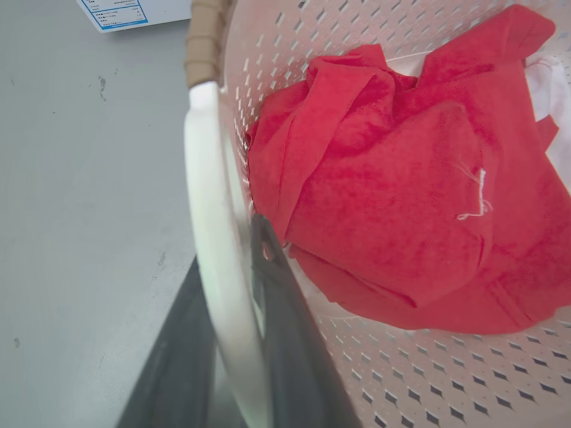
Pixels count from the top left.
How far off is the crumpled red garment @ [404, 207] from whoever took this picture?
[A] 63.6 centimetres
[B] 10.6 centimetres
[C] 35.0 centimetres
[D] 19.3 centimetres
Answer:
D
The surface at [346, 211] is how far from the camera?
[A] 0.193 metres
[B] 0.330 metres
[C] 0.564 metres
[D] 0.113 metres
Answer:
A
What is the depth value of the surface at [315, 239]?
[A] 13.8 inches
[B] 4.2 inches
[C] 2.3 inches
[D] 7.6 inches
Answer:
D
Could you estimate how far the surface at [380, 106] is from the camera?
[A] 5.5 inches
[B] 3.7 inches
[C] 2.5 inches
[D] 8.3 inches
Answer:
D
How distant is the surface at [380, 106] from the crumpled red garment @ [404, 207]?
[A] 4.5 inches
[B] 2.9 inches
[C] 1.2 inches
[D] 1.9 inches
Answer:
B
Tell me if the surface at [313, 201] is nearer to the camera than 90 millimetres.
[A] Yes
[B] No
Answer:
B
